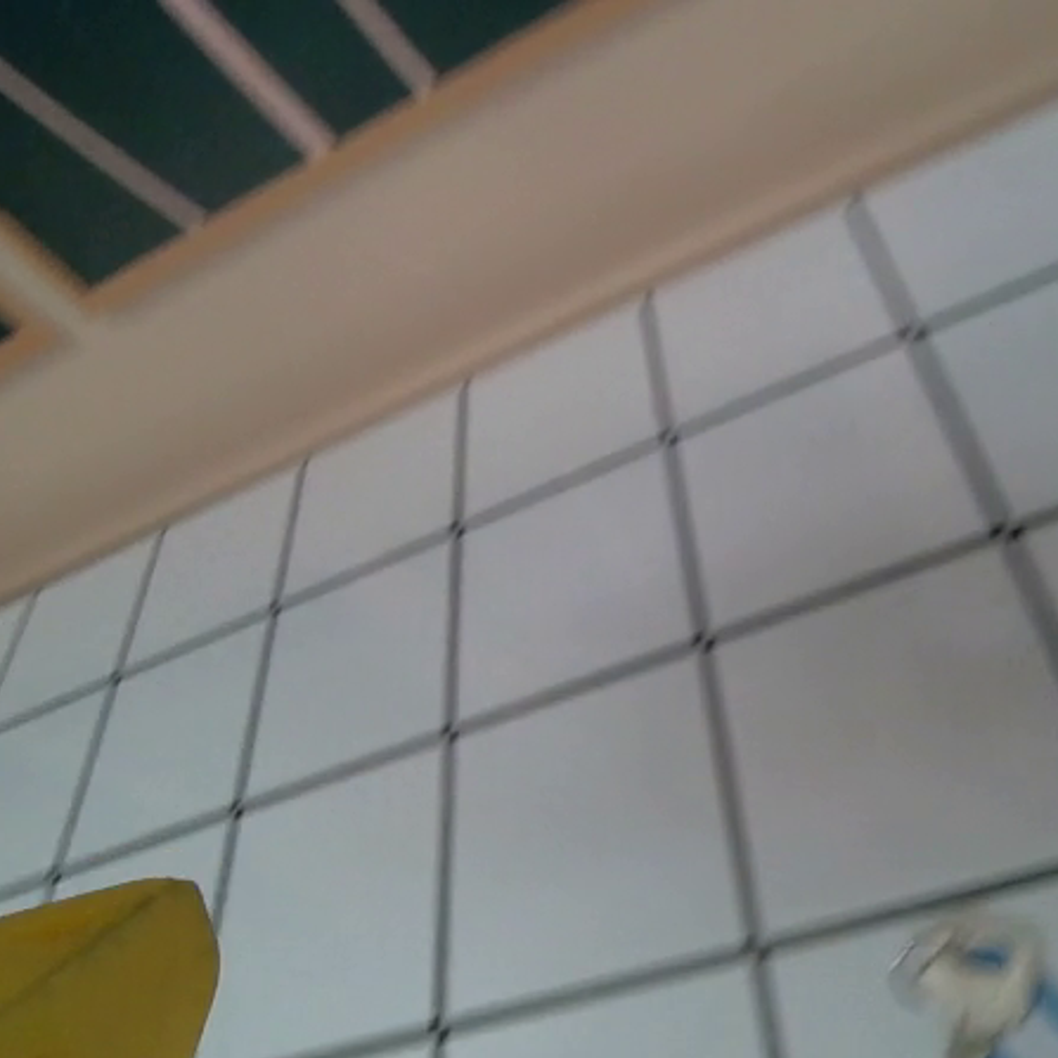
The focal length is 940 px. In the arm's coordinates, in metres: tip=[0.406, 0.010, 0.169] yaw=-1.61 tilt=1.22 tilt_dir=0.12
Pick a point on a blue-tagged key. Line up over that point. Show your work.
Blue-tagged key: at (962, 1023)
Going straight down, the gripper lands: below the image
Error right in the image: about 0.005 m
Error up in the image: about 0.028 m
Image right, in the arm's axes = (cos(yaw), sin(yaw)) = (cos(-1.61), sin(-1.61)) = (-0.039, -0.999)
Image up, in the arm's axes = (-sin(yaw), cos(yaw)) = (0.999, -0.039)
Move = error right * image right + error up * image up = 0.005 * (-0.039, -0.999) + 0.028 * (0.999, -0.039) = (0.028, -0.006) m
New position = tip + move = (0.406, 0.010) + (0.028, -0.006) = (0.434, 0.004) m
Length of the move = sqrt(0.028^2 + (-0.006)^2) = 0.029 m
Lined up already (within 0.02 m)? 0.029 >= 0.02, so no
